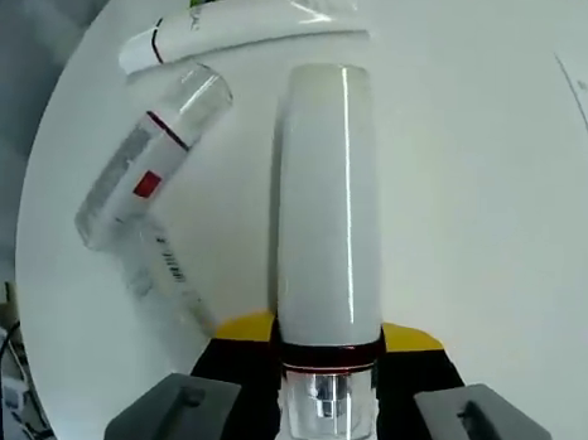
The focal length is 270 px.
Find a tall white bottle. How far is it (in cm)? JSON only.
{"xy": [327, 212], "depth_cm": 10.1}
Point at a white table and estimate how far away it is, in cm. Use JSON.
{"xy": [477, 136], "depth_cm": 14.9}
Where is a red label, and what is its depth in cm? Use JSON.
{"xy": [147, 185], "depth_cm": 12.0}
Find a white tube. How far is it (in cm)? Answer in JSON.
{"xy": [250, 23], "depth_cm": 14.5}
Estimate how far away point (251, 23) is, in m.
0.145
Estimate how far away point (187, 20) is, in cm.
13.5
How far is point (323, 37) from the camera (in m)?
0.164
